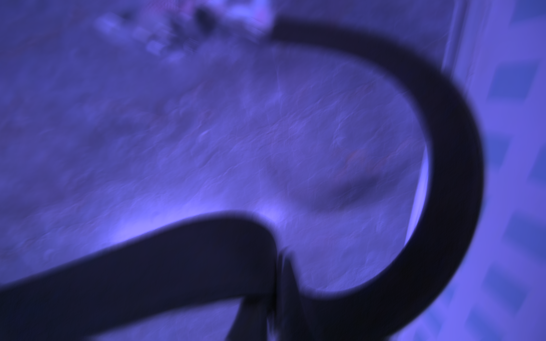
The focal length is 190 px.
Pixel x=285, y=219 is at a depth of 18.6 cm.
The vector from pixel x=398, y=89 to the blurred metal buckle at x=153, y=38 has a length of 18.7 cm.
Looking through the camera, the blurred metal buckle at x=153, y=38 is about 12.7 cm away.
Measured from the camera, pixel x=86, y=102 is 13.6 cm away.
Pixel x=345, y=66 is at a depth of 14.8 cm.
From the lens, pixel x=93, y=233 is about 16.9 cm away.
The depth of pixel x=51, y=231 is 16.4 cm.
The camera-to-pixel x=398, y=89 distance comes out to 15.8 cm.
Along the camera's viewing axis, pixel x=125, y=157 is 15.1 cm out.
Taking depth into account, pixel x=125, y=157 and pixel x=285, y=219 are 14.5 cm apart.
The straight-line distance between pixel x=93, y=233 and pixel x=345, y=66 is 25.1 cm.
